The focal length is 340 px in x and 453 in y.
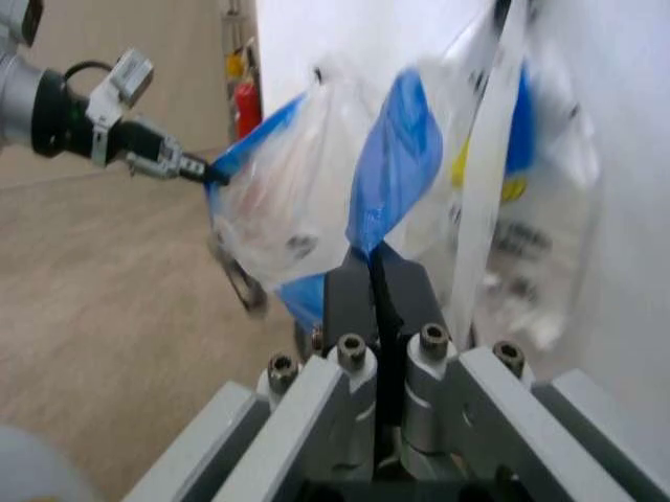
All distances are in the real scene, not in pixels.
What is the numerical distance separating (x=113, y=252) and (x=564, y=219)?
1.36 meters

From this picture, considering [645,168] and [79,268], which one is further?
[79,268]

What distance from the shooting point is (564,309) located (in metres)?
0.46

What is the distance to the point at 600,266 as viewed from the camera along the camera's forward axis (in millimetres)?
481

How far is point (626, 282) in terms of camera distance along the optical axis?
0.46 m

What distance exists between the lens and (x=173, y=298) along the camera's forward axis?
1007 mm

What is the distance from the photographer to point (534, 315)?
516 mm

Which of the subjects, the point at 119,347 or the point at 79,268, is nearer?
the point at 119,347

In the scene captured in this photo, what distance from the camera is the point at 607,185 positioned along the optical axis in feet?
1.50

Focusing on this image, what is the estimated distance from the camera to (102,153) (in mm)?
400

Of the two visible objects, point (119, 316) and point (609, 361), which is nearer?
point (609, 361)

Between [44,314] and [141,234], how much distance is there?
44.4 cm

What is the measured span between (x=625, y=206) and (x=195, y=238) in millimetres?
1269

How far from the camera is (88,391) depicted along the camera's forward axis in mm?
738

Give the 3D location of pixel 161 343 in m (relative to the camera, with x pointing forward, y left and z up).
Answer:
(0.856, 0.433, -0.171)

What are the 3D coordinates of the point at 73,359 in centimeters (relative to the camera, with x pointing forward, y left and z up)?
(81.2, 62.5, -19.1)

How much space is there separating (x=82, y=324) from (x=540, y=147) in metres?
1.09

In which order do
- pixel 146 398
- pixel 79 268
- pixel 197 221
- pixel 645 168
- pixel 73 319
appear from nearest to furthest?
1. pixel 645 168
2. pixel 146 398
3. pixel 73 319
4. pixel 79 268
5. pixel 197 221

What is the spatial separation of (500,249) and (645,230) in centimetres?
17.5

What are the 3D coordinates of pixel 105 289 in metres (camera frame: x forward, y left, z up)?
(1.047, 0.707, -0.083)

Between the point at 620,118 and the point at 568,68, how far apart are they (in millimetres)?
81

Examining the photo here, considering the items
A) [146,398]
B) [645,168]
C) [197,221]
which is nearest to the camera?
[645,168]

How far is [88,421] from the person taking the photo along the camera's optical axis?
0.68 meters
